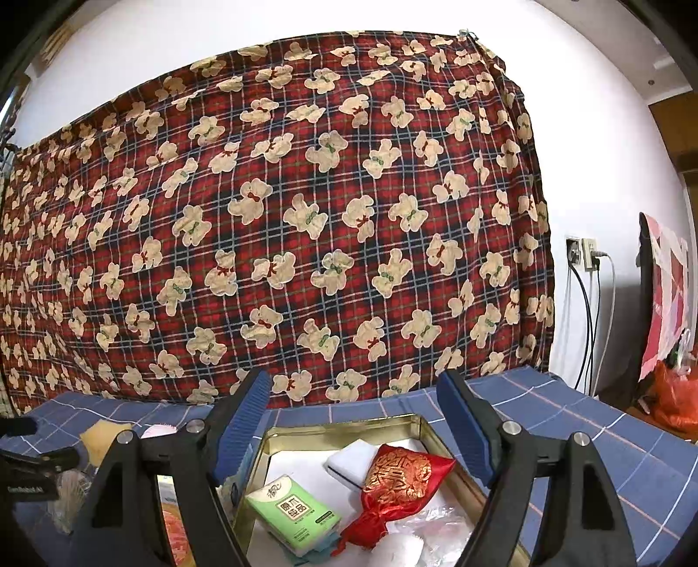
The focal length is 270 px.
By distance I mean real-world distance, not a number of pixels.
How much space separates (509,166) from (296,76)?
494 mm

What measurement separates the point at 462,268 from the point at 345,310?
0.745 feet

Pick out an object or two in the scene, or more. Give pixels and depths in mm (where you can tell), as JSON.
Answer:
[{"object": "gold metal tin", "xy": [305, 429], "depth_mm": 300}, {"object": "white sponge block", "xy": [351, 462], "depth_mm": 248}, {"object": "red embroidered pouch", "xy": [393, 489], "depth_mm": 187}, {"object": "green tissue pack", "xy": [292, 515], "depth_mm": 156}, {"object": "yellow sponge", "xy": [103, 438]}, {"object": "blue checked cloth", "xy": [567, 418], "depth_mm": 276}]

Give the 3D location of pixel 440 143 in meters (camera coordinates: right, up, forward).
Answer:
(0.178, 0.315, 0.451)

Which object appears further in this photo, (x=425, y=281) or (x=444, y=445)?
(x=425, y=281)

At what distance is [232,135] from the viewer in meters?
0.393

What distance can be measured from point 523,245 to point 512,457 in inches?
21.91

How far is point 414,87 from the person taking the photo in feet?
1.390

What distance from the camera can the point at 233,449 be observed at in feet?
0.230

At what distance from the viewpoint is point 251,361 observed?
1.417 feet

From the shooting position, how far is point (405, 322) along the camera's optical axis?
473mm

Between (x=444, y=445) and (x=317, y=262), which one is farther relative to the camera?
(x=317, y=262)

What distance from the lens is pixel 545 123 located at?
501 millimetres

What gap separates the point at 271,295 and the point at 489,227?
1.441ft

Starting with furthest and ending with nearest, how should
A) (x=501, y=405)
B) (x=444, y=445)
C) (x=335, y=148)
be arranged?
(x=335, y=148) → (x=501, y=405) → (x=444, y=445)

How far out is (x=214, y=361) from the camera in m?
0.418

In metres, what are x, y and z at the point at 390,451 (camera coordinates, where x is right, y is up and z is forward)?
(0.039, -0.153, 0.240)

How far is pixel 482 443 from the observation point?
0.065 meters
